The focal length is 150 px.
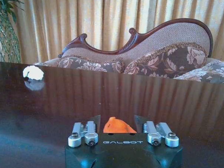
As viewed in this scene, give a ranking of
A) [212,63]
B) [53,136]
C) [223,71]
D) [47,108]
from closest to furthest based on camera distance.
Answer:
[53,136] < [47,108] < [223,71] < [212,63]

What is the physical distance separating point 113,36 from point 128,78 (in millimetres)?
1817

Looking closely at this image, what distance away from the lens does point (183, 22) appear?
1.436 meters

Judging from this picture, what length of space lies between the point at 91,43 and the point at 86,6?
1.719ft

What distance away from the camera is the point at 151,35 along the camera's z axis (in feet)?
5.076

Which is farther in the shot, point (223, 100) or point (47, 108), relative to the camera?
point (223, 100)

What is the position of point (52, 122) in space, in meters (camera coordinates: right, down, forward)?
(-0.101, 0.065, 0.242)

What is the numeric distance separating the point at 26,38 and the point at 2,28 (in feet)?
2.421

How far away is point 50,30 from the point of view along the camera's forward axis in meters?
2.305

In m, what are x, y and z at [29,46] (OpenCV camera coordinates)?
(-1.424, -0.642, 2.480)

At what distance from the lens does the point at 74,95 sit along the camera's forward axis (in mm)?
341

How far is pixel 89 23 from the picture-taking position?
2.173m

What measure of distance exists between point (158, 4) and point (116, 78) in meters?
1.873

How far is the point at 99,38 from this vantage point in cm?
215.8

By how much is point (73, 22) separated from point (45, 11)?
0.490m

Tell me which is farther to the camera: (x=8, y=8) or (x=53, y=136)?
(x=8, y=8)

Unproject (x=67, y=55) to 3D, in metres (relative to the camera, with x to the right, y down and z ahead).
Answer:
(-0.517, -0.332, 1.700)

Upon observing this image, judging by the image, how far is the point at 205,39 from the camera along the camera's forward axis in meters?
1.418

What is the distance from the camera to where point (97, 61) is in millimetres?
1581

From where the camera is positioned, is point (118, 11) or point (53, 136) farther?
point (118, 11)

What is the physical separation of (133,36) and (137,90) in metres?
1.344

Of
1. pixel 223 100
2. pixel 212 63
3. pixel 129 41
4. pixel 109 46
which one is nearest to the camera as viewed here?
pixel 223 100

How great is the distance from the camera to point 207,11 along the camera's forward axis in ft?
5.991
